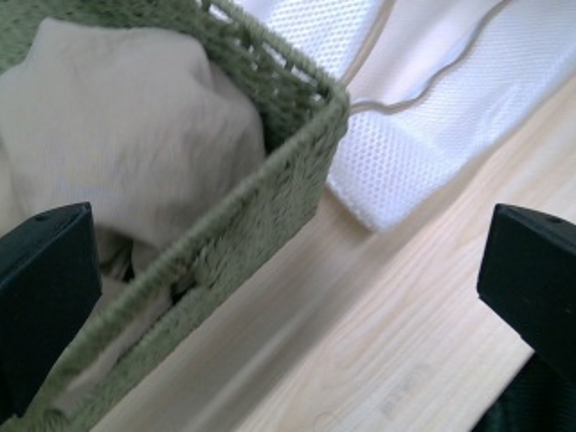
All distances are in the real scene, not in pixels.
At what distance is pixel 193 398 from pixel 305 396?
0.215 ft

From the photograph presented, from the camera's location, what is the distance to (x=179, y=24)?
20.2 centimetres

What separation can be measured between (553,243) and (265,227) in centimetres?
13.1

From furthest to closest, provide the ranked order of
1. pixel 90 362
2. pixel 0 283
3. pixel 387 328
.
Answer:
pixel 387 328
pixel 90 362
pixel 0 283

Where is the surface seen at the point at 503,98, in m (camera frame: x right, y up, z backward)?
(0.149, 0.082, -0.281)

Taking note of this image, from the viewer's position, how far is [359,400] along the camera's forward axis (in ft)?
0.74

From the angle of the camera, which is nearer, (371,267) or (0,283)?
(0,283)

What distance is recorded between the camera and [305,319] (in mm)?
241

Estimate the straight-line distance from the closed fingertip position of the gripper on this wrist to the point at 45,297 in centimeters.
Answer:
6.1

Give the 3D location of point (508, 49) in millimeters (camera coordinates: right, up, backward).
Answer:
(161, 122, -295)

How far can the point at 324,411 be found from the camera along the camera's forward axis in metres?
0.22

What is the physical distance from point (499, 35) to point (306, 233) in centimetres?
20.9

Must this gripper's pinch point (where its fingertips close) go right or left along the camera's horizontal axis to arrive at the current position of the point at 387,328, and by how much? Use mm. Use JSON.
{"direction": "right", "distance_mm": 62}

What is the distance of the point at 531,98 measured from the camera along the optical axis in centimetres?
28.1

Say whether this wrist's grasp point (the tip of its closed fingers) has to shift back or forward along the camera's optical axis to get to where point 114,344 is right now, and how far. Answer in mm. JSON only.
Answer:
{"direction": "forward", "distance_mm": 45}

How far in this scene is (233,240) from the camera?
166 millimetres

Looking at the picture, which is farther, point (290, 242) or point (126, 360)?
point (290, 242)

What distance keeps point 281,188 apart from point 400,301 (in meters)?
0.12

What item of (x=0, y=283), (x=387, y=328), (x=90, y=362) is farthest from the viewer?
(x=387, y=328)

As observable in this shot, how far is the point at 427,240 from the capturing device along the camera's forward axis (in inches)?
10.11

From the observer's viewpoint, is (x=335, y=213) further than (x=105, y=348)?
Yes

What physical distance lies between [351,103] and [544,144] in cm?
13.3

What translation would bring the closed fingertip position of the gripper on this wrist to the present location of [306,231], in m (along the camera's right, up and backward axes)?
(0.015, -0.015, -0.151)

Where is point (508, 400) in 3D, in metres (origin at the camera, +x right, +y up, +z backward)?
(0.124, -0.105, -0.228)

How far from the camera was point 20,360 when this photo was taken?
0.06 meters

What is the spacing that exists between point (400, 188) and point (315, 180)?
0.283 ft

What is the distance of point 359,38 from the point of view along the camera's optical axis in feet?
0.85
